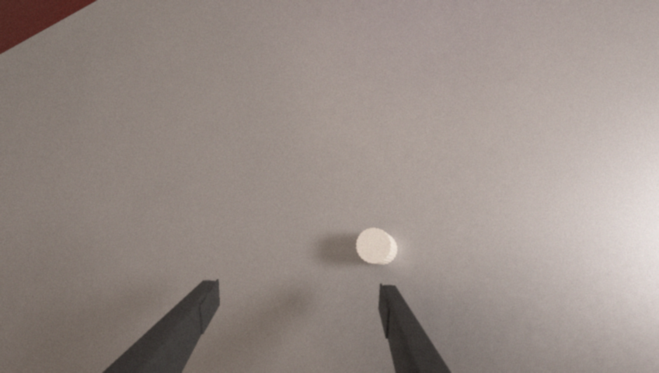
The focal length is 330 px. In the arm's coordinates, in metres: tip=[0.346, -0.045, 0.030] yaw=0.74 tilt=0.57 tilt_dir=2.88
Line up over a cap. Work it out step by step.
Cap: at (376, 246)
Going straight down, the gripper lands at: (336, 289)
Offset right in the image ≈ 0.027 m
Offset up in the image ≈ 0.020 m
Image right, in the arm's axes = (cos(yaw), sin(yaw)) = (cos(0.74), sin(0.74)) = (0.738, 0.674)
Image up, in the arm's axes = (-sin(yaw), cos(yaw)) = (-0.674, 0.738)
Move = offset right × image right + offset up × image up = 0.027 × (0.738, 0.674) + 0.020 × (-0.674, 0.738) = (0.006, 0.033) m
Target = tip + move = (0.346, -0.045) + (0.006, 0.033) = (0.352, -0.012) m
Length of the move = √(0.006² + 0.033²) = 0.034 m
Lined up before moving (within 0.02 m)? 0.034 ≥ 0.02, so no
